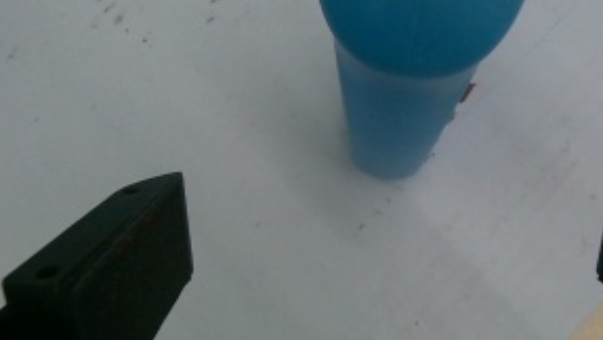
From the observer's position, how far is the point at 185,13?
0.287m

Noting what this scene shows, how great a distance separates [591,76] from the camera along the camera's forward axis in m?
0.247

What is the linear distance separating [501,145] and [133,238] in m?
0.222

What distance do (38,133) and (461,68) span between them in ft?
0.870

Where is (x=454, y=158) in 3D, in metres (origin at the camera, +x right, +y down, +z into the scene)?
(0.087, -0.006, 0.249)

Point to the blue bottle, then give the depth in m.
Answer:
[421,19], 0.094 m

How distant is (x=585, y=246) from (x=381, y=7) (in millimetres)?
208

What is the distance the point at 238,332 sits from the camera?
250 millimetres

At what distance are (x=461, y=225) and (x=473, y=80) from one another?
0.084 metres

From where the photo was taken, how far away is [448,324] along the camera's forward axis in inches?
9.26

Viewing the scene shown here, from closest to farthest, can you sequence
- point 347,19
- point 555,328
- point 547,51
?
point 347,19 < point 555,328 < point 547,51

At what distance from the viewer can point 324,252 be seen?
250mm

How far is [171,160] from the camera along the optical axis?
0.272 m

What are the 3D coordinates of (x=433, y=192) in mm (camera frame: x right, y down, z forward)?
(74, 12, 248)

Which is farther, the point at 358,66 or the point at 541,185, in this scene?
the point at 541,185

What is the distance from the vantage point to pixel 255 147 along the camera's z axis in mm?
266

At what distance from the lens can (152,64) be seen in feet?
0.932

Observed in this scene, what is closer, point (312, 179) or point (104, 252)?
point (104, 252)
